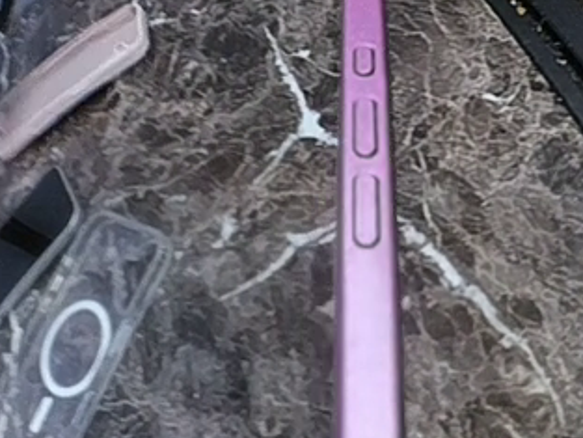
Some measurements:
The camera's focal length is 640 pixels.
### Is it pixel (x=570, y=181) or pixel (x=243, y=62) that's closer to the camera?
pixel (x=570, y=181)

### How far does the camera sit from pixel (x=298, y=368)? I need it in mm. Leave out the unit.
259

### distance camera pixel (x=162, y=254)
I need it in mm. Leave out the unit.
332

